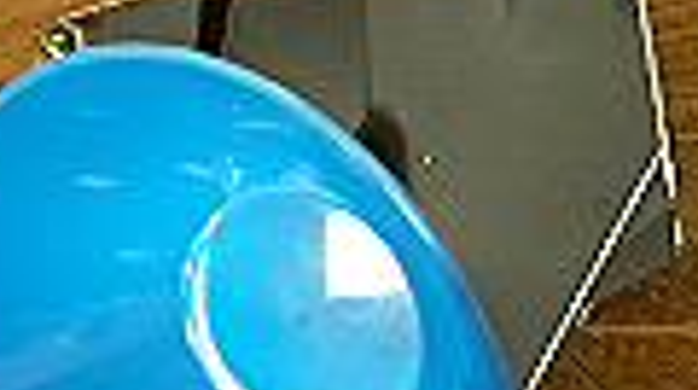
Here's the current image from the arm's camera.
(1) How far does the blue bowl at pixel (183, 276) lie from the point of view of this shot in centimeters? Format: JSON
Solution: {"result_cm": 19.8}
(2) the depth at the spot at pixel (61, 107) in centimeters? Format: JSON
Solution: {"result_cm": 15.6}
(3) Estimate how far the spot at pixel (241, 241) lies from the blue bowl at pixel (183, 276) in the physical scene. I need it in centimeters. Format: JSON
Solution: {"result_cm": 2.6}
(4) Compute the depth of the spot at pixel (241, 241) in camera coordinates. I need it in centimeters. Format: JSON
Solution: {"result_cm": 19.3}
